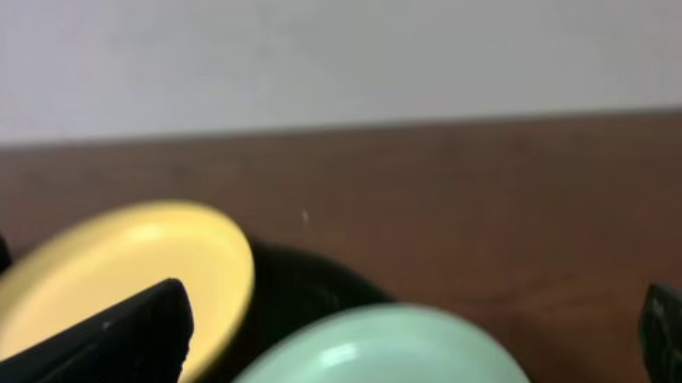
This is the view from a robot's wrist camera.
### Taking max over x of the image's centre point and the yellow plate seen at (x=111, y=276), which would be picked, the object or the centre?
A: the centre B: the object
A: the centre

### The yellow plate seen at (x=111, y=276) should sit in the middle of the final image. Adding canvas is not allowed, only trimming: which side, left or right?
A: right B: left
A: right

